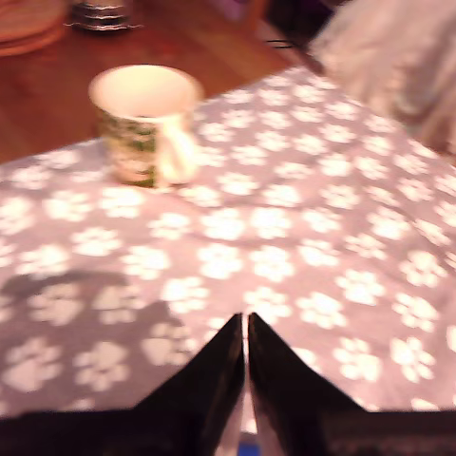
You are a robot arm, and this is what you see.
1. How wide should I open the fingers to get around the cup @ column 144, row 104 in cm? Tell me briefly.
7.5 cm wide.
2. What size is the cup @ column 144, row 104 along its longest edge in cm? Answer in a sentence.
It measures roughly 10.7 cm.
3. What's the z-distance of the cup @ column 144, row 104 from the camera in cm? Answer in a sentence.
It's roughly 40.0 cm from the lens.
